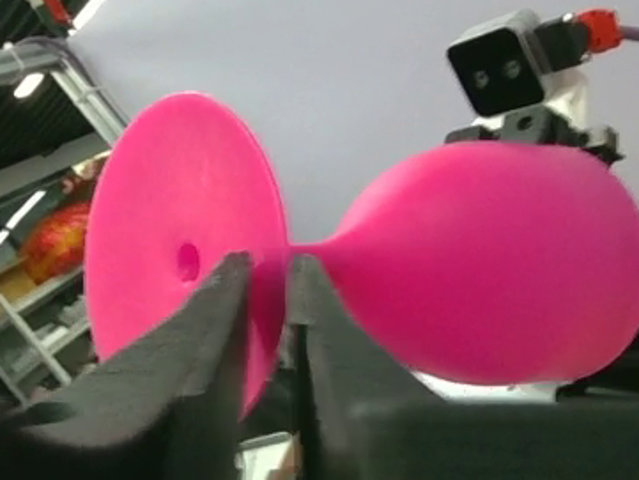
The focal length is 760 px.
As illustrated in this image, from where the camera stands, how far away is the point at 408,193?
207 mm

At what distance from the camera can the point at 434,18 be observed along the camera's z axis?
0.770 m

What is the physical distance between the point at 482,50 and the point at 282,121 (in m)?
0.527

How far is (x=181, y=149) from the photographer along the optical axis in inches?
6.78

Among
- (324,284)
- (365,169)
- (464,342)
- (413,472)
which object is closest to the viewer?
(413,472)

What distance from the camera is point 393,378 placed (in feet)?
0.288

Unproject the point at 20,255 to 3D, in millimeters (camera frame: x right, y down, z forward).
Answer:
(-1892, 97, 4780)

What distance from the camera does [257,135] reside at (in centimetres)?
89.3

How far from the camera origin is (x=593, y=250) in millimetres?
219

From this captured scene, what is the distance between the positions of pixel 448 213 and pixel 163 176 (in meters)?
0.076

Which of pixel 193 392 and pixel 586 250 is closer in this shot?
pixel 193 392

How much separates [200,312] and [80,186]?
5.465m

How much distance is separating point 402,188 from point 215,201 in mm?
63

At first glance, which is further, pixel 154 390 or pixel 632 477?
pixel 154 390

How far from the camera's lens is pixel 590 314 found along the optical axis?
21.9cm

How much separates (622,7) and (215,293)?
697 millimetres

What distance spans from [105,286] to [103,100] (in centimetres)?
80.9

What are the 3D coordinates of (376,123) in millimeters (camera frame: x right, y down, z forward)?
(62, -130, 836)

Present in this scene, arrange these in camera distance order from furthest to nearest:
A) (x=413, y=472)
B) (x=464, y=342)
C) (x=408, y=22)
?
1. (x=408, y=22)
2. (x=464, y=342)
3. (x=413, y=472)

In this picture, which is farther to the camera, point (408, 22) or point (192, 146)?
point (408, 22)

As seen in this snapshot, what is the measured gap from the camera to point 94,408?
7.5cm

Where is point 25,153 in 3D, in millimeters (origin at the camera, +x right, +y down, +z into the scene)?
(-2026, -599, 5151)

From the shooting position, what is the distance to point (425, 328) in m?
0.196
